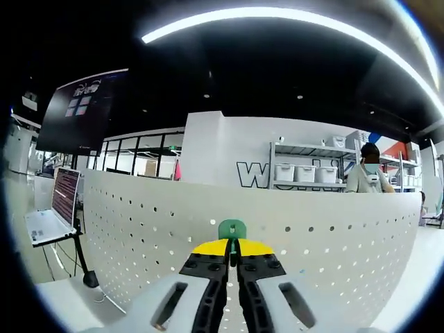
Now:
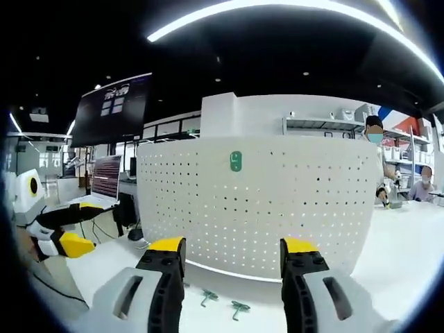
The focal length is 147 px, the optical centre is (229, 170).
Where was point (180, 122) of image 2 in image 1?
[162, 137]
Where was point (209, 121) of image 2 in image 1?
[192, 139]
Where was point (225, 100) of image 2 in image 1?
[212, 118]
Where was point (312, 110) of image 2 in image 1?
[301, 136]
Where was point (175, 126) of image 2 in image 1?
[157, 140]
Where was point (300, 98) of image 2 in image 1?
[290, 122]
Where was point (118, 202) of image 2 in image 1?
[73, 230]
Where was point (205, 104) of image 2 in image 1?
[190, 121]
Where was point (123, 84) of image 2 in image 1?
[94, 81]
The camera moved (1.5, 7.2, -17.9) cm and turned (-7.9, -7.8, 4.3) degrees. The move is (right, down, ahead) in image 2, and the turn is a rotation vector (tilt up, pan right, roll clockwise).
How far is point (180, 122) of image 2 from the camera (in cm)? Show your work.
In image 1: (162, 137)
Lens distortion: too large to triangulate
Depth ≈ 393.1 cm
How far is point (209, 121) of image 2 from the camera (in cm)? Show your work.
In image 1: (192, 139)
Lens distortion: small
Corrected for the turn = (192, 139) rotated by (7.9, 7.8, -4.3) degrees = (209, 120)
Parallax in y = 120 - 121 = -1 px, too small to triangulate
Depth ≈ 288.1 cm
